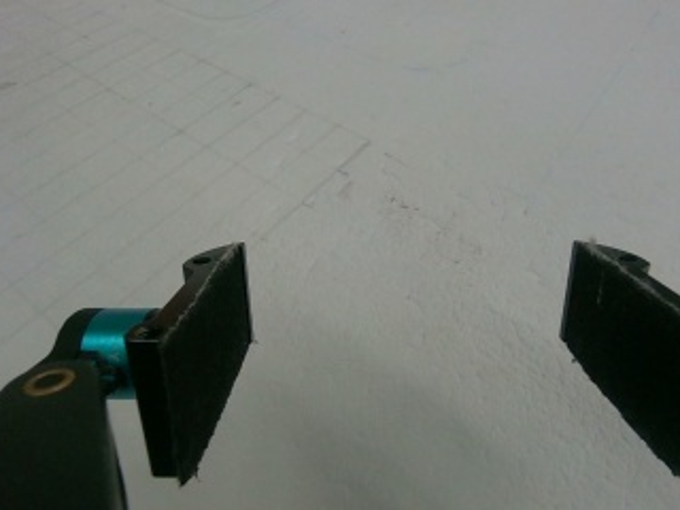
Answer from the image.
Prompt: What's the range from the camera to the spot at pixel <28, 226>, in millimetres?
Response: About 192 millimetres

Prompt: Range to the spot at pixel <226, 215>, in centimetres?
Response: About 19.1 centimetres

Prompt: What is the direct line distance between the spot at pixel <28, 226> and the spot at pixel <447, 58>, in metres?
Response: About 0.221 metres

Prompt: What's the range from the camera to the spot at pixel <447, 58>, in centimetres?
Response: About 25.6 centimetres

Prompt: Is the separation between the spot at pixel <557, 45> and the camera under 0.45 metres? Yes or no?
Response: Yes

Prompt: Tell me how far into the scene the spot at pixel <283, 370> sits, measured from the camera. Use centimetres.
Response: About 15.0 centimetres

